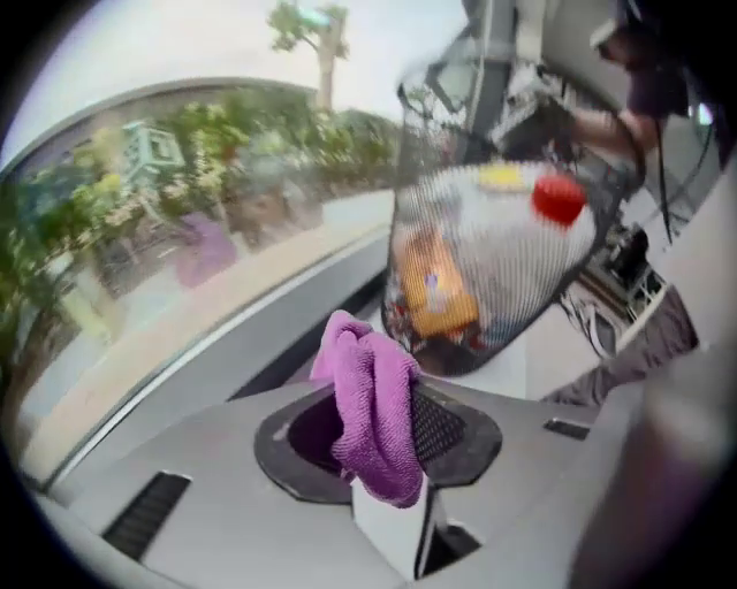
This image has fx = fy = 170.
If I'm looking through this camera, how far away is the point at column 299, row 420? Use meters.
0.062 m.
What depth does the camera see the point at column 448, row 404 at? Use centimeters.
7.1 cm.
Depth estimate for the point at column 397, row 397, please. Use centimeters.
8.3 cm.
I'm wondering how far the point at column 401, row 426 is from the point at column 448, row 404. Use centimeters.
2.9 cm.
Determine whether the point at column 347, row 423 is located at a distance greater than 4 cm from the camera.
Yes.
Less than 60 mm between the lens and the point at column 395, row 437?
No.
